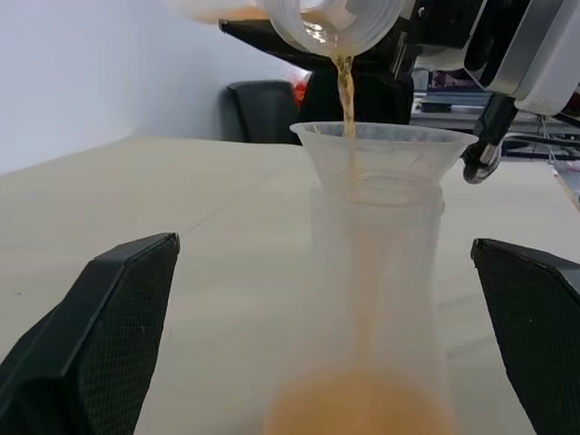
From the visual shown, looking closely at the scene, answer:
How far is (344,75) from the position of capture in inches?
7.04

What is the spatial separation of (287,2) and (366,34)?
0.100 feet

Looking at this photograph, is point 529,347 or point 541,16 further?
point 541,16

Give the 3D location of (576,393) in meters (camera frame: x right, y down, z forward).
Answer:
(0.044, 0.027, 0.066)

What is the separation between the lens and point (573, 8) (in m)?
0.13

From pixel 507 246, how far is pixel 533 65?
0.09 meters

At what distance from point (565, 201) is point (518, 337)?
55.1 cm

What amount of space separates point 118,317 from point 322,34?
130 millimetres

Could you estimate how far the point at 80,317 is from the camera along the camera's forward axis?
0.206 ft

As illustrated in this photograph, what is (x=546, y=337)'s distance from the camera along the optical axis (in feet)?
0.24

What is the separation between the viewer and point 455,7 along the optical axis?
0.513 feet

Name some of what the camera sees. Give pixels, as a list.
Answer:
- funnel (378,155)
- bottle (369,321)

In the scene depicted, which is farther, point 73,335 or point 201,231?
point 201,231

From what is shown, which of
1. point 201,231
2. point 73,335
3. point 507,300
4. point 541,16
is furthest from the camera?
point 201,231

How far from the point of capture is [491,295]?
93mm

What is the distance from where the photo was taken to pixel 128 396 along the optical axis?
0.07 meters

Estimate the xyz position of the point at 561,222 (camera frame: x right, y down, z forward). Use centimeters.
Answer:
(30.5, 0.6, 48.0)

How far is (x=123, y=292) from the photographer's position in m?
0.07
